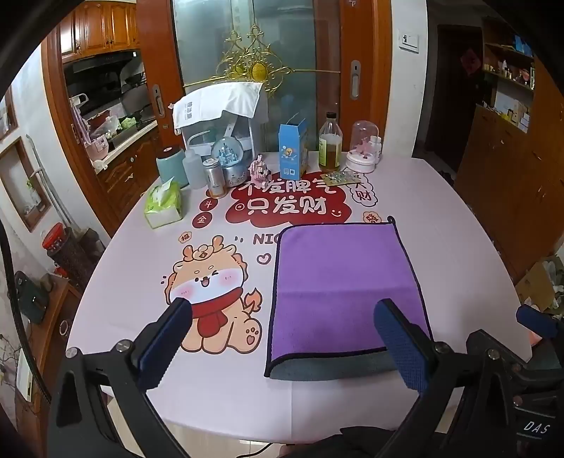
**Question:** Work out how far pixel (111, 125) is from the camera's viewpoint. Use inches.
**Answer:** Its depth is about 45.1 in.

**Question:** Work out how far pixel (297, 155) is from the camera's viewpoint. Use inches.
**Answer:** Its depth is about 23.2 in.

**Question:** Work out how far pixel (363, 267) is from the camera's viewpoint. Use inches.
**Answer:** Its depth is about 16.2 in.

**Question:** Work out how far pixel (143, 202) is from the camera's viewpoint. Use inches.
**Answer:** Its depth is about 25.4 in.

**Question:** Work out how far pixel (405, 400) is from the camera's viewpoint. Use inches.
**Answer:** Its depth is about 9.0 in.

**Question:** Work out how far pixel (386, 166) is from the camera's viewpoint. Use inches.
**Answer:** Its depth is about 28.2 in.

